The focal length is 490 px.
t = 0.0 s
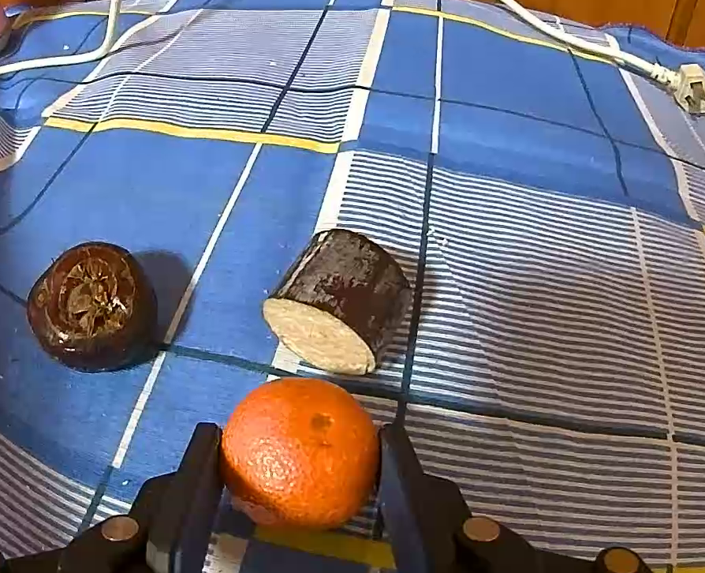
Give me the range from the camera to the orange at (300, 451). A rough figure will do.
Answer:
10 cm
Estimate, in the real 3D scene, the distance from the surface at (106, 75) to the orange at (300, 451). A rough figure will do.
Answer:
26 cm
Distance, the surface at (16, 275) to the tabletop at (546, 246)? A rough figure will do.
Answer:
21 cm
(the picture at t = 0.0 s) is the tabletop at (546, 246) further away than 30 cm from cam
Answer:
No
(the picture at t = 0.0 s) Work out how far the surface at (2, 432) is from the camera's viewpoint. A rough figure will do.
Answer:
11 cm
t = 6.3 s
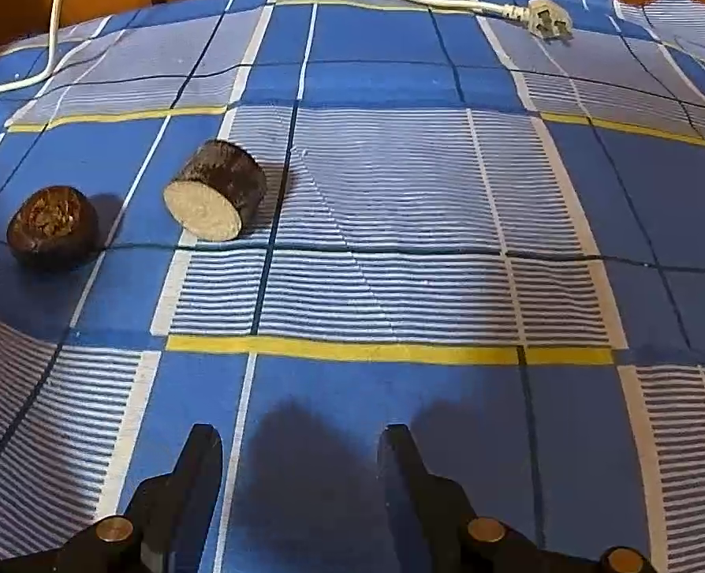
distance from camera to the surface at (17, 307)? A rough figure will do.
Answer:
17 cm
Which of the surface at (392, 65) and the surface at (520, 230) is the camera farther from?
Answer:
The surface at (392, 65)
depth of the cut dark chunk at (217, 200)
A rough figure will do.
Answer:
18 cm
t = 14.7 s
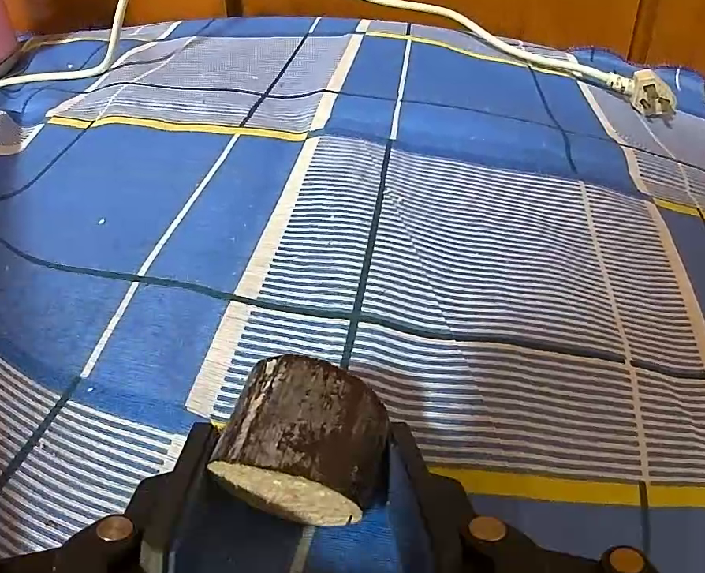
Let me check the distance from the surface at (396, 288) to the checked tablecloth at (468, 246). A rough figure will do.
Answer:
4 cm
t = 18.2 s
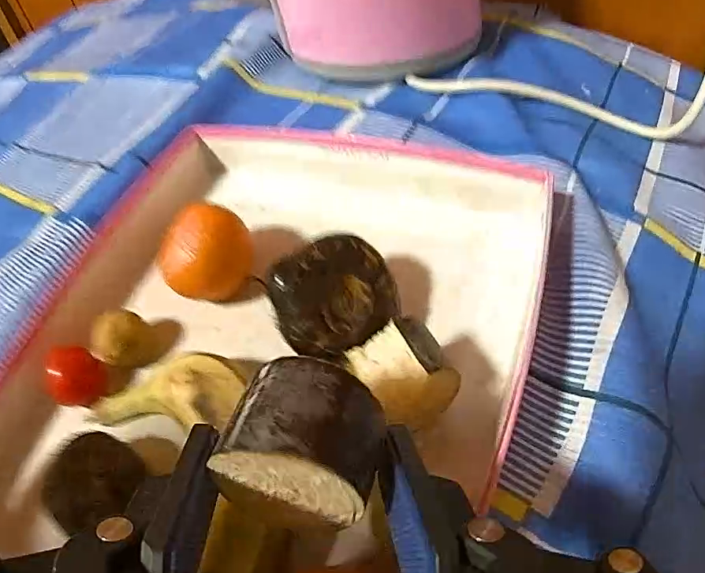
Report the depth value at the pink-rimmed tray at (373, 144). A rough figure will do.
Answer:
22 cm
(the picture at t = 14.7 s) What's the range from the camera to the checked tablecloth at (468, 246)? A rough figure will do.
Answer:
18 cm
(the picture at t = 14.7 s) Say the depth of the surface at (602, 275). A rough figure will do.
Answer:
17 cm
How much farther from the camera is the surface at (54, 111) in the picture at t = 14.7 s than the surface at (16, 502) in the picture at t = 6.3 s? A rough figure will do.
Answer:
15 cm
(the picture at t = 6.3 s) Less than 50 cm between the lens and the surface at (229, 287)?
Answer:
Yes
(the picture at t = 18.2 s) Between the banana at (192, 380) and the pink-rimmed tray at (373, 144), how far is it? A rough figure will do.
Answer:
13 cm
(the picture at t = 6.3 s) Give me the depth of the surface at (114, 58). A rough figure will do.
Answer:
32 cm
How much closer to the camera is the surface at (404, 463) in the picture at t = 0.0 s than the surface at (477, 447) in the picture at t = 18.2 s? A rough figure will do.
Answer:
5 cm
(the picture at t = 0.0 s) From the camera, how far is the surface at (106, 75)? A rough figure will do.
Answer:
25 cm
